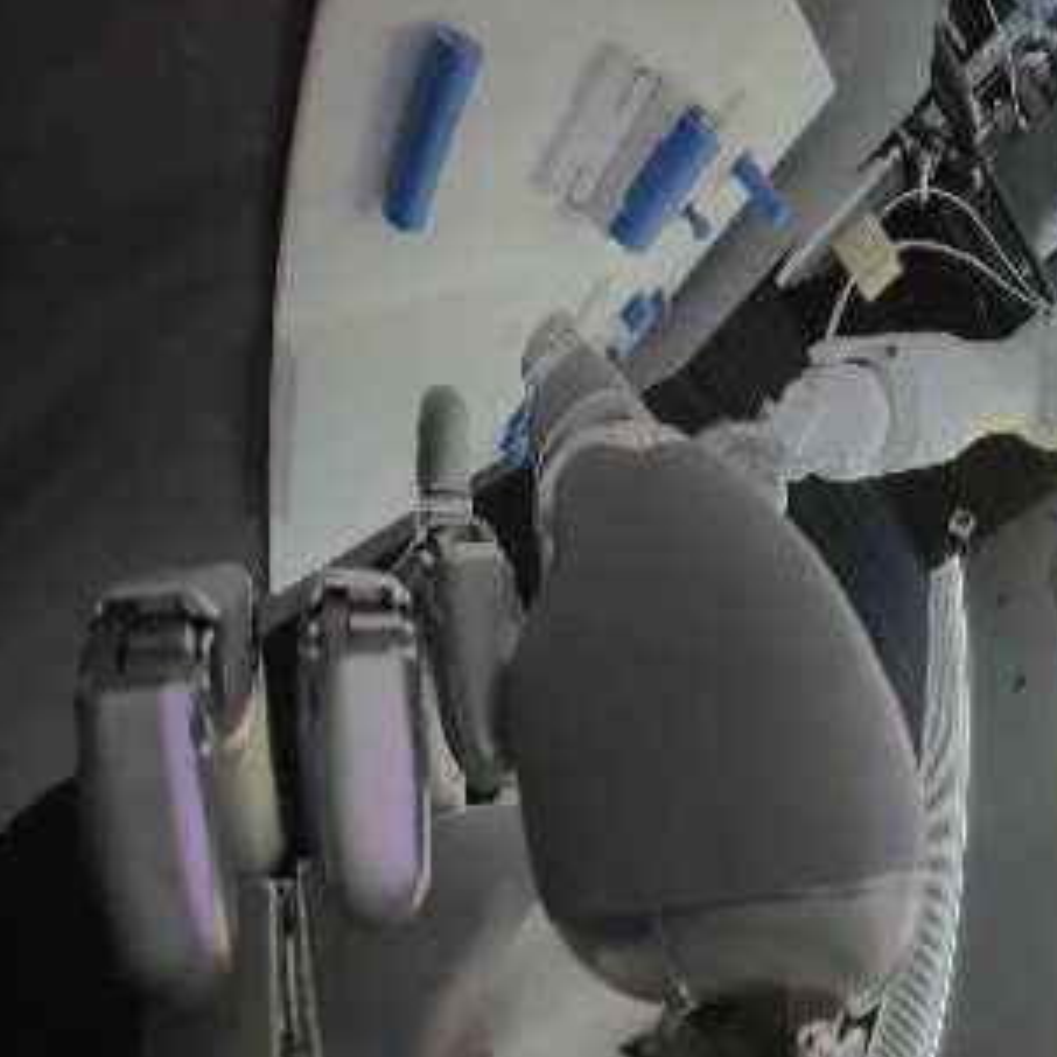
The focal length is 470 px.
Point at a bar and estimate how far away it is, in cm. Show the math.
Pixel: (435, 120)
Opposite edges: (395, 226), (458, 33)
Apparent size = sqrt((458 - 395)^2 + (226 - 33)^2) = 203 px
Actual size: about 4.9 cm
Depth = focal length * actual size / apparent size = 470 * 4.9 / 203 = 11.3 cm
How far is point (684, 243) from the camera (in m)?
0.334
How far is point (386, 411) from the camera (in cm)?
24.0
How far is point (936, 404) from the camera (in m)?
0.357
